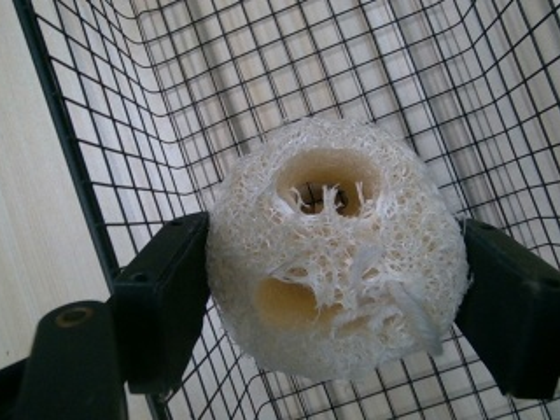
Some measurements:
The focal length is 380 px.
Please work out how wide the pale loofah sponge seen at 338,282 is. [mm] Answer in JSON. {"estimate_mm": 56}
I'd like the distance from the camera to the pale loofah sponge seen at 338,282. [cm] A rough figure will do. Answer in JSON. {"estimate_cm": 8}
